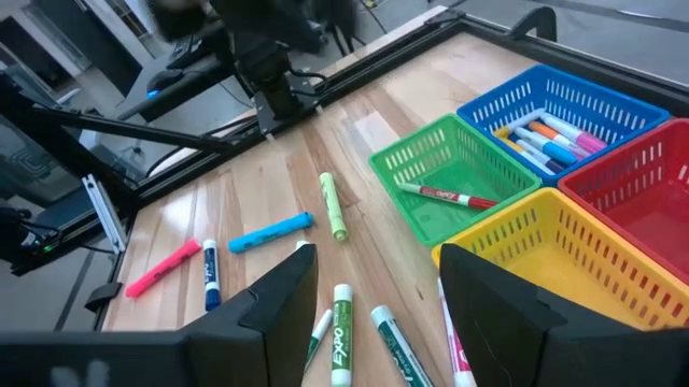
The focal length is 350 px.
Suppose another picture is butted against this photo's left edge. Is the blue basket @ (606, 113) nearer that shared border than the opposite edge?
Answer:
No
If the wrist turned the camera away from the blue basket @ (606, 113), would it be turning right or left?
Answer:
Left
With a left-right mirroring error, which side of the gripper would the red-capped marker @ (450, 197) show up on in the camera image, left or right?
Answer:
Left
